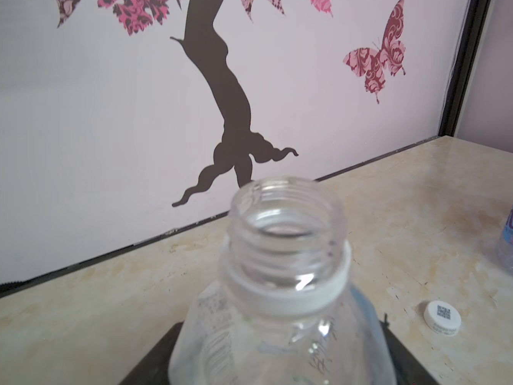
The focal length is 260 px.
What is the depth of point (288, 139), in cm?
49.6
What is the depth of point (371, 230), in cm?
38.1
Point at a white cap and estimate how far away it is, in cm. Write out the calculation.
Location: (441, 314)
Opposite edges: (436, 331), (448, 304)
Apparent span = sqrt((448 - 436)^2 + (331 - 304)^2) = 30 px
Physical span ≈ 3.0 cm
Distance = focal length * physical span / apparent span = 260 * 3.0 / 30 = 26.0 cm
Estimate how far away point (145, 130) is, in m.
0.374
